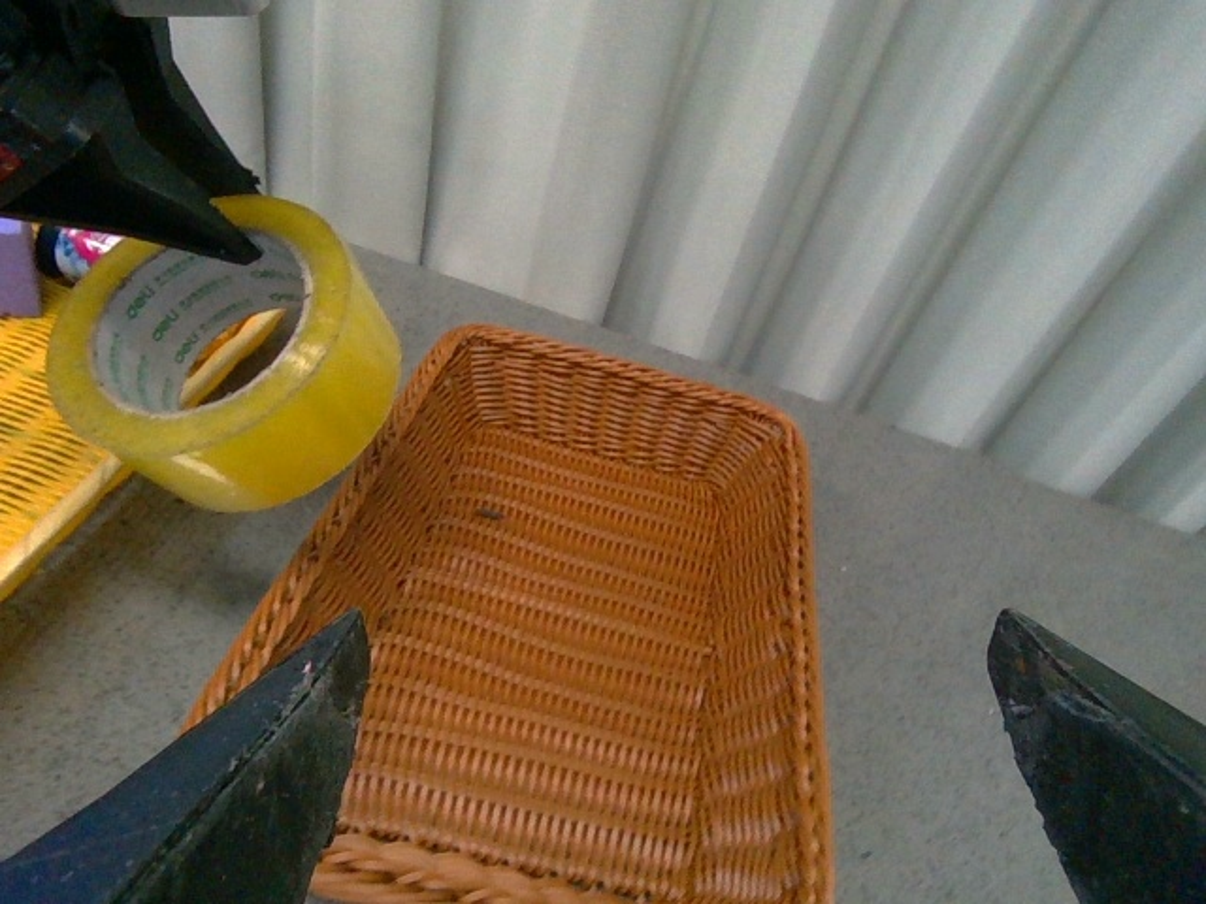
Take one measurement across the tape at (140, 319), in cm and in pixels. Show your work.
Actual size ~ 10.3 cm
Edge pixels: (87, 439), (364, 283)
Size in pixels = sqrt((364 - 87)**2 + (439 - 283)**2) = 318 px
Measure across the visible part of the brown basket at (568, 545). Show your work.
Actual size ~ 25.7 cm
Edge pixels: (252, 617), (814, 612)
Size in pixels = sqrt((814 - 252)**2 + (617 - 612)**2) = 562 px
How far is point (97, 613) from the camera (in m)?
0.35
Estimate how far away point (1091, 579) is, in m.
0.57
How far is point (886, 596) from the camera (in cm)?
49.4
